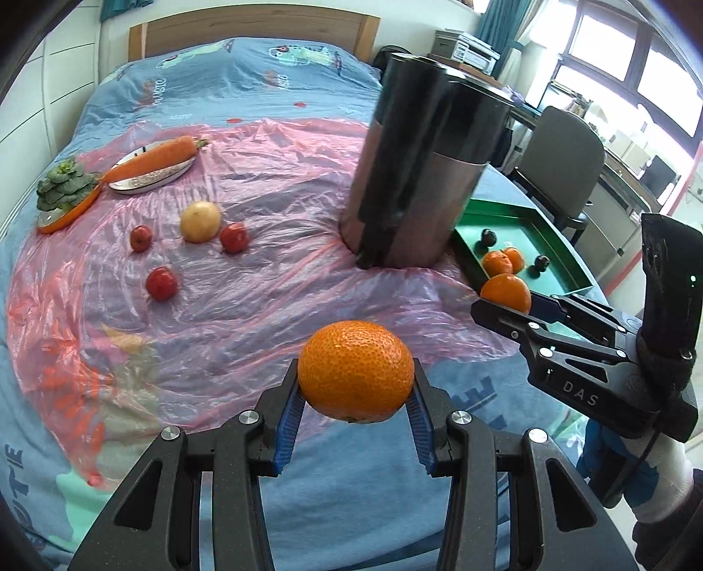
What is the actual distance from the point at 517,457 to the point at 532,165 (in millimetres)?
1437

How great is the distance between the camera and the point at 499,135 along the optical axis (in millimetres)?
202

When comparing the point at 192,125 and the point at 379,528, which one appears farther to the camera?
the point at 192,125

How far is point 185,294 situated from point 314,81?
1163mm

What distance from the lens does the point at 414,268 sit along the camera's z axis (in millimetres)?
311

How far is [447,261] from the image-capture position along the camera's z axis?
1.145 feet

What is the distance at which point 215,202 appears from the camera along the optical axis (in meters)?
0.32

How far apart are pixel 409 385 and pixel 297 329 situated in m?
0.17

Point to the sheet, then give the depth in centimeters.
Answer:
[272, 298], 26.0 centimeters

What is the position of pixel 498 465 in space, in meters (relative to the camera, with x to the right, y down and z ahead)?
(0.045, 0.052, 0.062)

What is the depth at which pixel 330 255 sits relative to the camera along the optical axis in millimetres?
308

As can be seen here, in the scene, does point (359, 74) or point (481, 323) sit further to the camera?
point (359, 74)

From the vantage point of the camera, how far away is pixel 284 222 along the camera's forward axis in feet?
1.05

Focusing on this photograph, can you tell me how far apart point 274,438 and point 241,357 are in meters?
0.16

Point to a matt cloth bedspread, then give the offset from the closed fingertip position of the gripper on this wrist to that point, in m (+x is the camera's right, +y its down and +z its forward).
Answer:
(245, 78), offset (-0.424, -0.895, 0.611)

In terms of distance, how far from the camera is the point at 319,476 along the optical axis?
0.17m

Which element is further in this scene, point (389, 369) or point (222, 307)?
point (222, 307)

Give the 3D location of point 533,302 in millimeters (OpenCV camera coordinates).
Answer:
(135, 4, 171)

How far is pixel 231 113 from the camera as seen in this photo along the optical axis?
55.8cm

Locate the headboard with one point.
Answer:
[245, 26]
